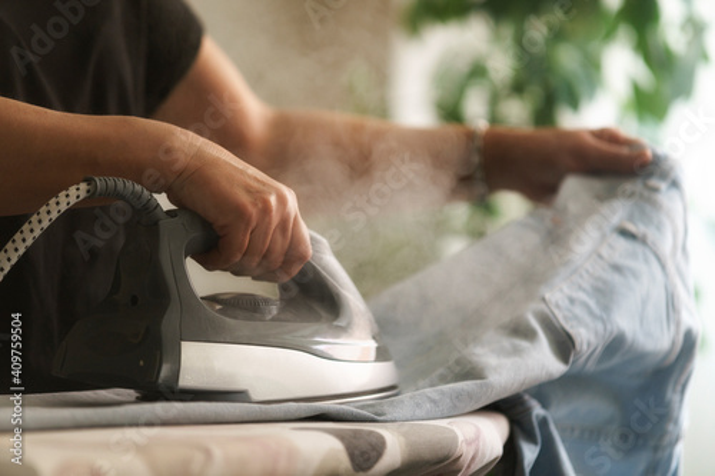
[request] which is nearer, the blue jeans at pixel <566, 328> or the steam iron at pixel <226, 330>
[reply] The steam iron.
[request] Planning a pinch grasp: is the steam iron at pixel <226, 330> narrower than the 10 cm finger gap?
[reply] No.
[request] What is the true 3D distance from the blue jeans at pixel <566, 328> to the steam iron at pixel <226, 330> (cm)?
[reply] ~33.9 cm.
